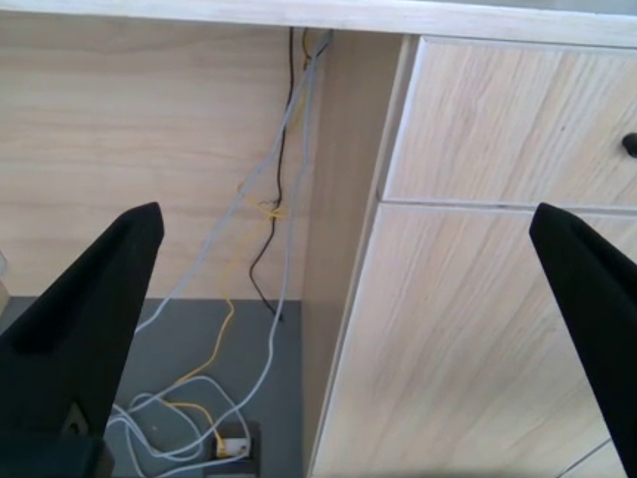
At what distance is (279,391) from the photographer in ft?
3.60

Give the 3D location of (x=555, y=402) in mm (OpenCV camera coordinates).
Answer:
(307, 212, 630)

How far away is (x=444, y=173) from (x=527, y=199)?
0.08m

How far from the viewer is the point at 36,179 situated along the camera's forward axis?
95.6 cm

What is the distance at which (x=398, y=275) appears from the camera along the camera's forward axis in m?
0.44

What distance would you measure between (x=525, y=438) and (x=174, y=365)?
750 millimetres

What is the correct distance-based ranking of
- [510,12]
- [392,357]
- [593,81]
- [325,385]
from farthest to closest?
[325,385]
[392,357]
[593,81]
[510,12]

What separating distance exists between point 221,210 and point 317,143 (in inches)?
11.29

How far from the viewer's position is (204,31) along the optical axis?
75.4cm

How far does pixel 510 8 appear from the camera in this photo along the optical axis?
0.881ft

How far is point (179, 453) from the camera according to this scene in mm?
1001

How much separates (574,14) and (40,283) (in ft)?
4.16

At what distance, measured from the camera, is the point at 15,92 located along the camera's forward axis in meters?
0.82

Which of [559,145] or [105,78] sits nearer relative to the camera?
[559,145]

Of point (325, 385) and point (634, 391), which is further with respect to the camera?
point (325, 385)

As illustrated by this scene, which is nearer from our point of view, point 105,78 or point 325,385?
point 325,385

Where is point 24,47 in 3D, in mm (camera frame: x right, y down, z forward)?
(-469, -304, 765)

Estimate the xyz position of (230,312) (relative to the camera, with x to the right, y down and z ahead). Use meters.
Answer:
(-0.219, 0.185, 1.201)

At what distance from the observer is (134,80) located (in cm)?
80.8

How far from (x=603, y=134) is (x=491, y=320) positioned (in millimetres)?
221

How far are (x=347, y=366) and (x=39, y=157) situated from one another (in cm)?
73.9

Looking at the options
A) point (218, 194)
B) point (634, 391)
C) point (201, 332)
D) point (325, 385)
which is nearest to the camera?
point (634, 391)

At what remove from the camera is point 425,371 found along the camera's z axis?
56.1 centimetres
